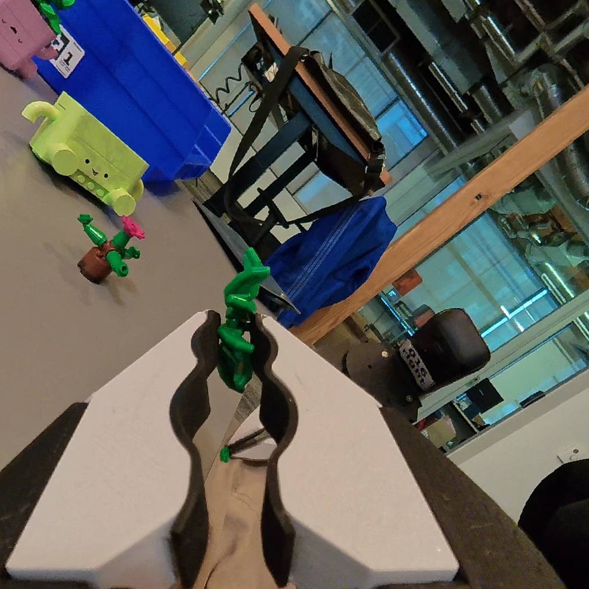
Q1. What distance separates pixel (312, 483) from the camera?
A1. approximately 7.4 cm

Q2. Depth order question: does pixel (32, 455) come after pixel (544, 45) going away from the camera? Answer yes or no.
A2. no

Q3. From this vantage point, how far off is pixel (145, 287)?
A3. approximately 29.1 cm

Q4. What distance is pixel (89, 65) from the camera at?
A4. approximately 43.3 cm

